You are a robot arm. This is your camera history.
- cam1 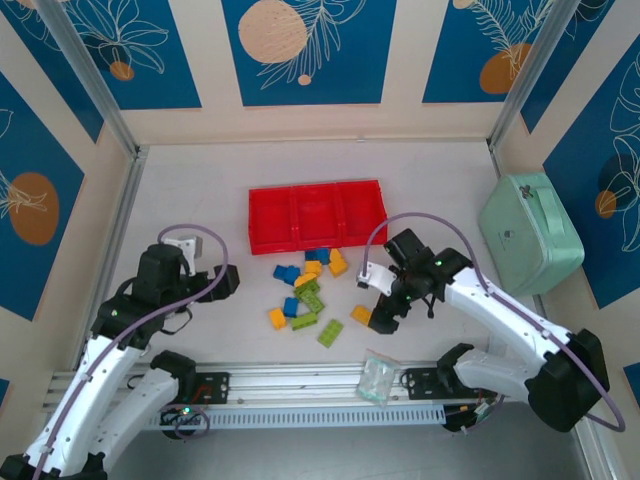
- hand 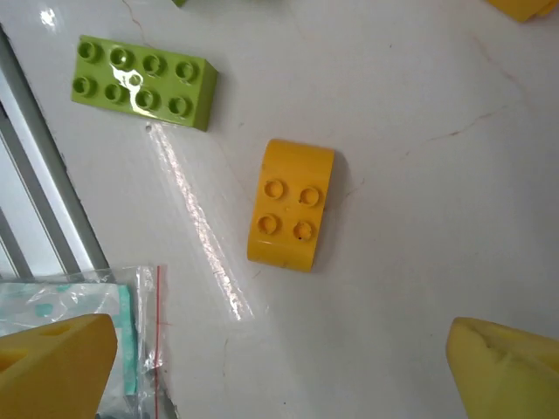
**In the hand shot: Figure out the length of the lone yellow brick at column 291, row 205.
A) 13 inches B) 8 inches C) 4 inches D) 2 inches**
D

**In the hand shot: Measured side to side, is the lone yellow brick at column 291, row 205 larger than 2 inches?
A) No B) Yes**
A

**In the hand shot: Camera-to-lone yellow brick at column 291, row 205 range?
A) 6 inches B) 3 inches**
A

